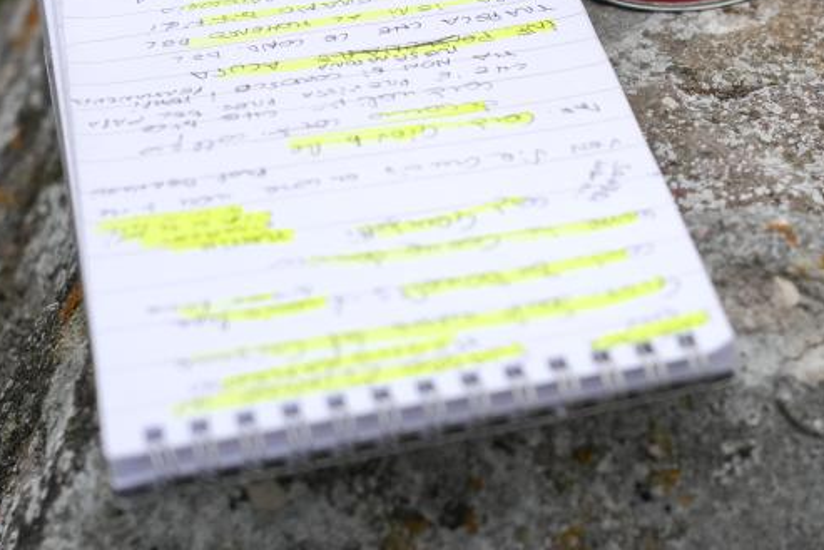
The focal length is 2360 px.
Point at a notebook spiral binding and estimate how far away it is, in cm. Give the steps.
Pixel: (413, 415)
Edges: (112, 470), (729, 365)
Size in pixels = sqrt((729 - 112)^2 + (470 - 365)^2) = 626 px
Physical size: about 14.1 cm
Distance from the camera = focal length * physical size / size in pixels = 2360 * 14.1 / 626 = 53.2 cm
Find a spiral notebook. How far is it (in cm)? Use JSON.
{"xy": [355, 174], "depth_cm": 58.8}
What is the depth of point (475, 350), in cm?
54.0
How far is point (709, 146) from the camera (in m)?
0.62
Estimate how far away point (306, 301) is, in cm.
55.2
